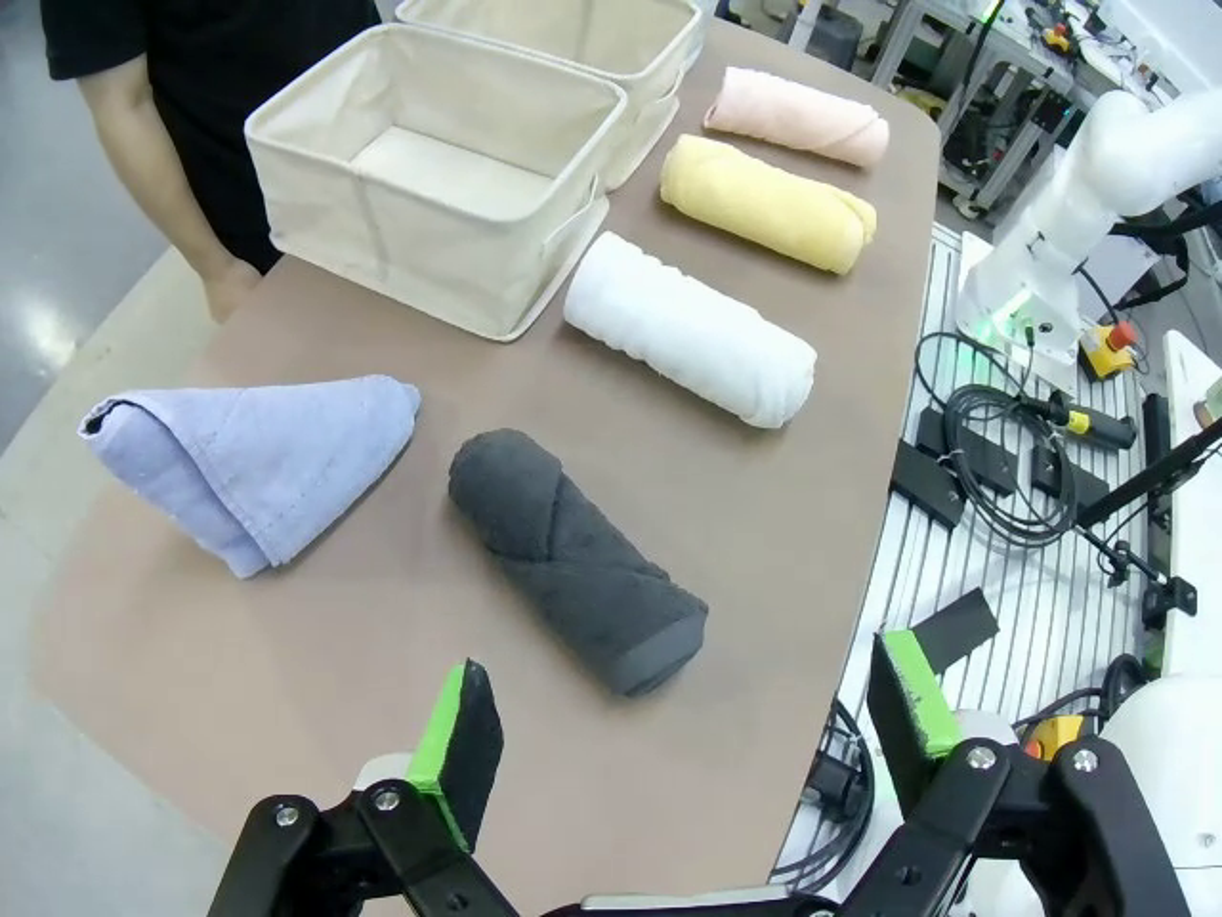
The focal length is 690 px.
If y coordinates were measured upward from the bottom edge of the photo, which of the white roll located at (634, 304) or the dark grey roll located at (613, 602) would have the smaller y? The dark grey roll.
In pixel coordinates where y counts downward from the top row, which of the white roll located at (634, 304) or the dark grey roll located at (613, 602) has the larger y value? The dark grey roll.
